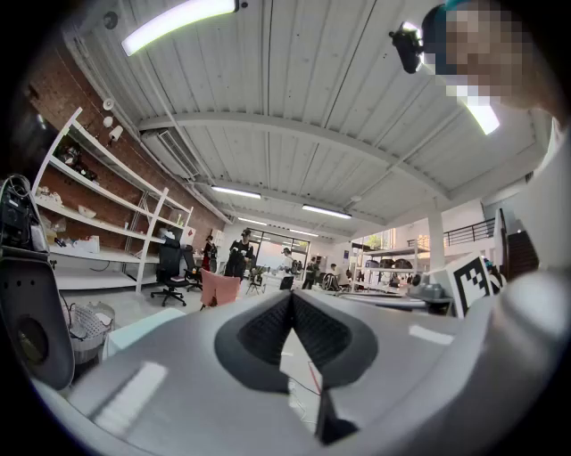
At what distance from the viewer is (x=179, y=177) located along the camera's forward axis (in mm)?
2835

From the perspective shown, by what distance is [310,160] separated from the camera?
212.4cm

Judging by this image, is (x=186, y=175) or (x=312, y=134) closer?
(x=312, y=134)

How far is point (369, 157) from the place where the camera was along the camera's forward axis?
4.806 ft

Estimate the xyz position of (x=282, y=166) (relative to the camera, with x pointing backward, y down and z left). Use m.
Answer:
(-2.440, -1.160, 0.098)

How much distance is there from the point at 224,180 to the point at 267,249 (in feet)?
9.238

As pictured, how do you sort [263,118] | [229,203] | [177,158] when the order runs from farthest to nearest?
[229,203], [177,158], [263,118]

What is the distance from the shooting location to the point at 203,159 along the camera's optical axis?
2.526m

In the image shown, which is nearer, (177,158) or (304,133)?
(304,133)

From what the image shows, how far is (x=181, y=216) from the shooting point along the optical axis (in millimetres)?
2922

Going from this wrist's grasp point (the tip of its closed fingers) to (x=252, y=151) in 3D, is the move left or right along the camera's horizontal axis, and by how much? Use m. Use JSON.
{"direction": "left", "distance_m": 0.636}

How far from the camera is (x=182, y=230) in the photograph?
282.3 cm

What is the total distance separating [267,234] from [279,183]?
97.62 inches

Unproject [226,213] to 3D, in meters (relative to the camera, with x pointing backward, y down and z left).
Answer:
(-5.040, -0.561, 2.428)

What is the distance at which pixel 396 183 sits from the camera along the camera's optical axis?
2028 millimetres

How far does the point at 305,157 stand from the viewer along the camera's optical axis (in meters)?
2.077

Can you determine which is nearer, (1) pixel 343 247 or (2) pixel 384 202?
(2) pixel 384 202

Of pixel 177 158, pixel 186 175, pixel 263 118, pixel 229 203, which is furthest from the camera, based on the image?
pixel 229 203

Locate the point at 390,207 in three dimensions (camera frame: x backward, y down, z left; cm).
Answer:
(-283.8, -48.3, -253.8)

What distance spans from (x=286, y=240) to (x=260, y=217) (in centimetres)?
130.6

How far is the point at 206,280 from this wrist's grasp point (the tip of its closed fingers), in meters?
2.294

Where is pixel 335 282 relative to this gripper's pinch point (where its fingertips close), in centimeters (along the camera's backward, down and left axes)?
(-289.6, 128.6, -115.7)

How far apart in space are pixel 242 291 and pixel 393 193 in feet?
15.776

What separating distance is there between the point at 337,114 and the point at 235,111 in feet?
4.263

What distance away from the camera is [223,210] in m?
4.881

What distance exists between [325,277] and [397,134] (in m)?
3.146

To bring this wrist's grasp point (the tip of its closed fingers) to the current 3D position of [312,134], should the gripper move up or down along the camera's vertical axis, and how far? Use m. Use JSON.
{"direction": "up", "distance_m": 1.150}
